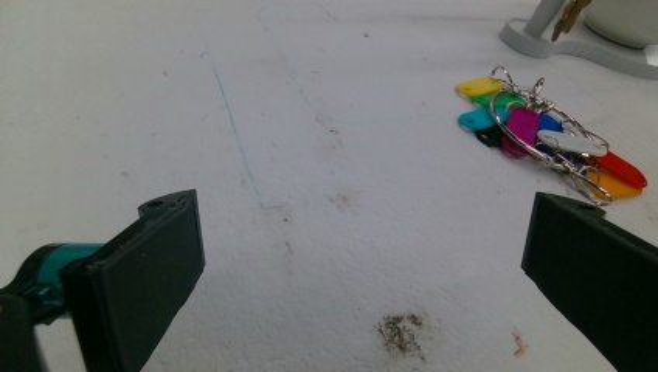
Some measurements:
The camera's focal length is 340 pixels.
- the surface at (87,163) observed depth: 0.174 m
- the surface at (579,357) distance to camera: 0.156 m
- camera range to the surface at (481,143): 0.245 m
- the surface at (588,58) depth: 0.379 m
